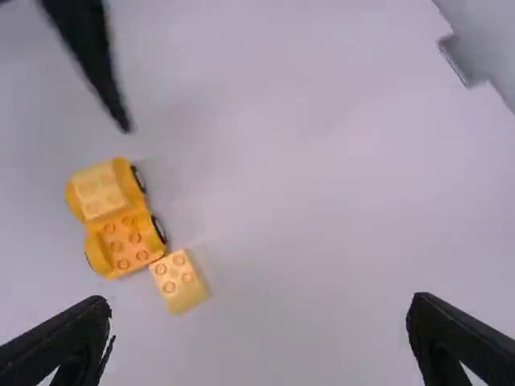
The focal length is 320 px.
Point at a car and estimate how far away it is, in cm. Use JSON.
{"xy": [121, 233], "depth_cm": 25.9}
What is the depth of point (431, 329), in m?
0.08
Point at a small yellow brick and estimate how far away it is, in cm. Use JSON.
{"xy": [179, 281], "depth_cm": 25.6}
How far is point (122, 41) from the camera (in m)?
0.32
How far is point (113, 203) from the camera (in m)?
0.25
